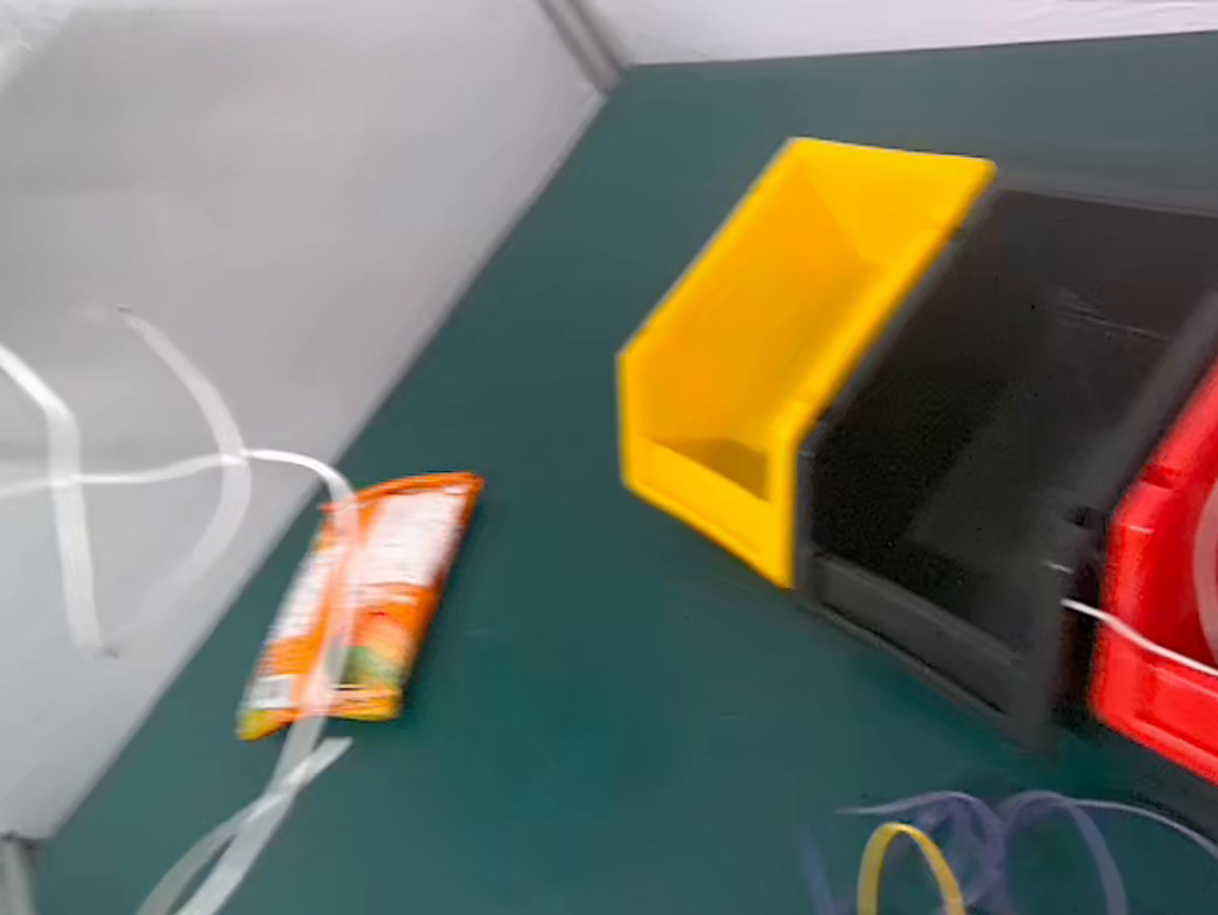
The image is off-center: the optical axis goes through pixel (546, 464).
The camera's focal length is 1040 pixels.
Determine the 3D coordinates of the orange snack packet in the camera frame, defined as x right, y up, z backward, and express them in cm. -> (-11.3, -4.1, -63.3)
